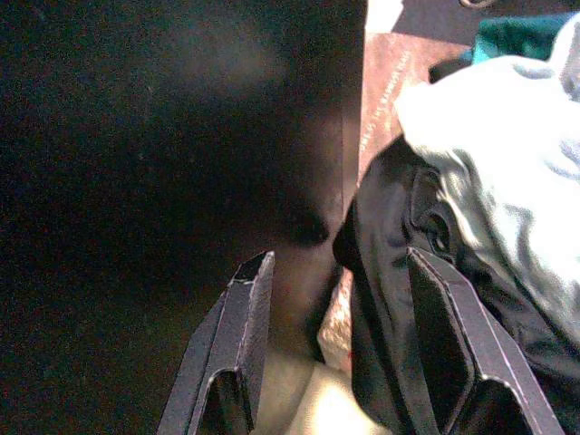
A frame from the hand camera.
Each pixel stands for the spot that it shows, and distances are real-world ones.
How far is it from point column 523, row 247 over to point column 418, row 207?
Answer: Best guess: 6.6 cm.
How far is point column 444, row 124 located from point column 451, row 297?
Answer: It's about 17.3 cm.
For point column 523, row 247 and point column 394, row 202, which is farther from the camera?
Answer: The farther one is point column 394, row 202.
What's the range from the camera to point column 446, row 341?
Answer: It's about 8.0 cm away.
What's the distance from my viewpoint to point column 444, row 124?
Answer: That's 22.7 cm.
